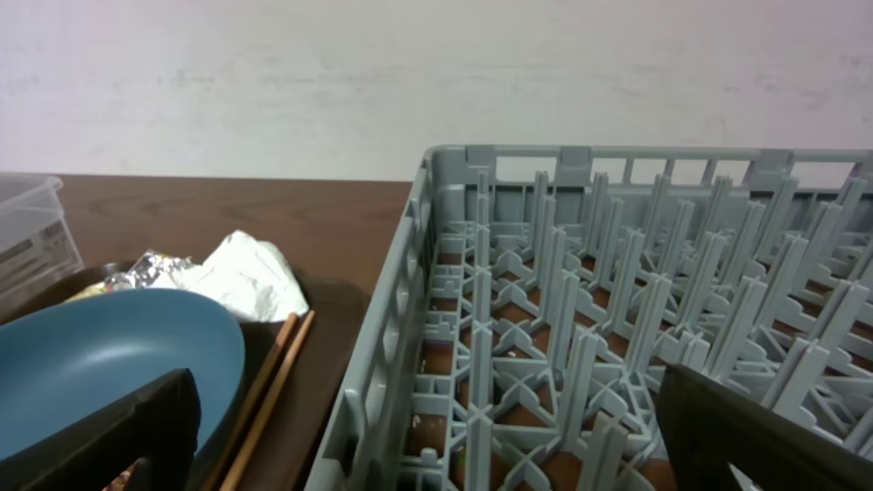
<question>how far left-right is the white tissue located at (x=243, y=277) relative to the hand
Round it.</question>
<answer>6 inches left</answer>
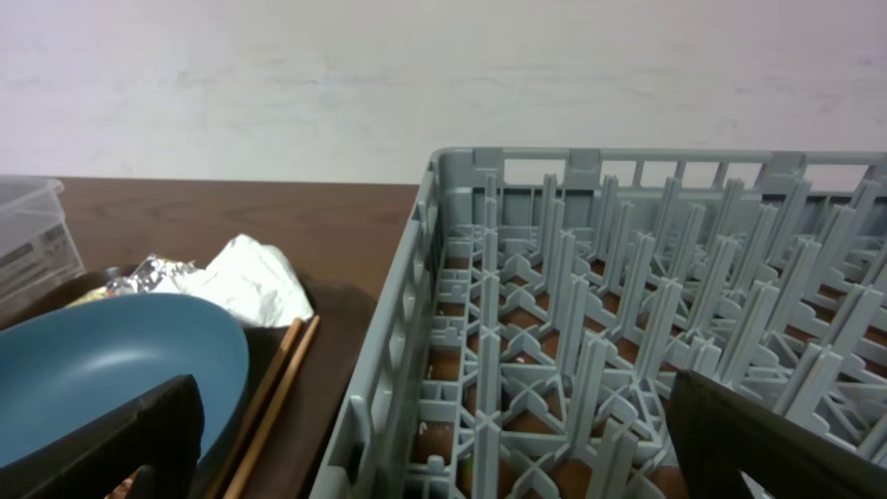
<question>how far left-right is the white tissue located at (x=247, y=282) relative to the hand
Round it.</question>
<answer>6 inches left</answer>
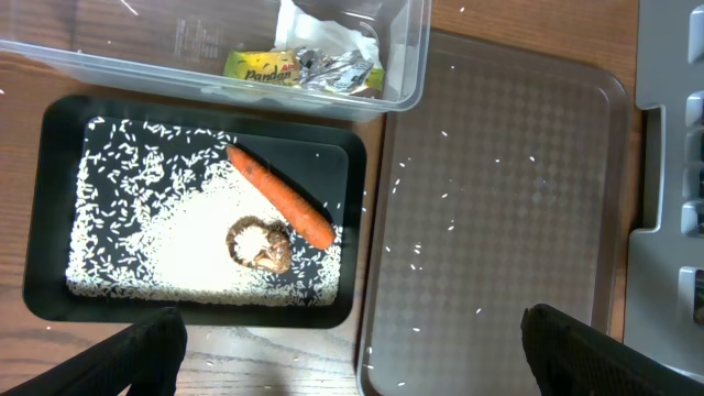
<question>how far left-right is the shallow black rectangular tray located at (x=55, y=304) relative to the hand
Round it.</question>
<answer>11 inches left</answer>
